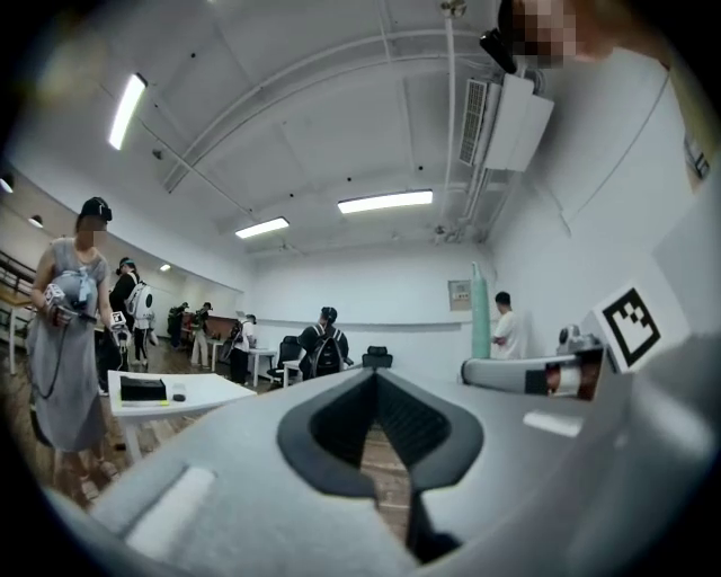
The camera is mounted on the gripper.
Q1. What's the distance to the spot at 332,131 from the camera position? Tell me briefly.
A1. 1.67 m from the camera.

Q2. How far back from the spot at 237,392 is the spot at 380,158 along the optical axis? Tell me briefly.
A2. 1.11 m behind.

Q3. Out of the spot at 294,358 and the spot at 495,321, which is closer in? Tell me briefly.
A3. It's the spot at 495,321.

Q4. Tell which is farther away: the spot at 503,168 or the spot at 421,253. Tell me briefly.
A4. The more distant is the spot at 421,253.

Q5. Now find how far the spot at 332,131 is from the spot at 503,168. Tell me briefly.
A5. Around 2.05 m.

